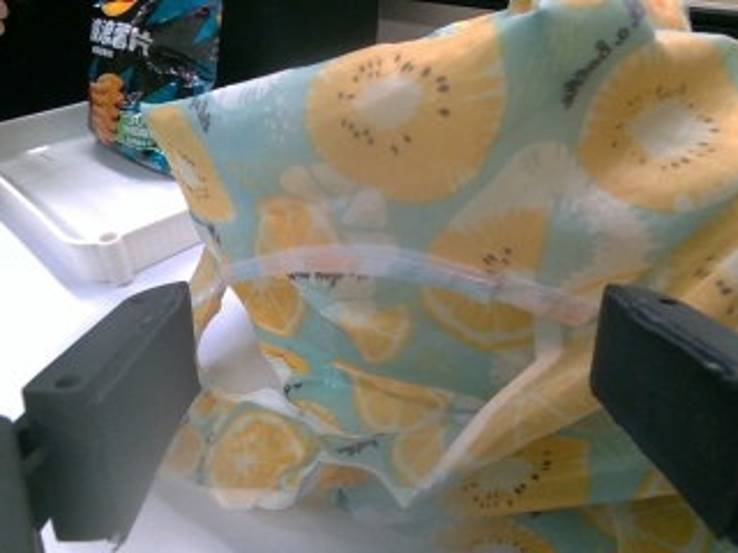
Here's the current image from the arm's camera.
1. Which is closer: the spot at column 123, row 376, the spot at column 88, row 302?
The spot at column 123, row 376
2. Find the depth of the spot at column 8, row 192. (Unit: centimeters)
39.7 centimetres
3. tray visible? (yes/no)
Yes
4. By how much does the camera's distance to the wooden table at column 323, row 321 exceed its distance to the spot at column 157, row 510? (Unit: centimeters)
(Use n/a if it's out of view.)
n/a
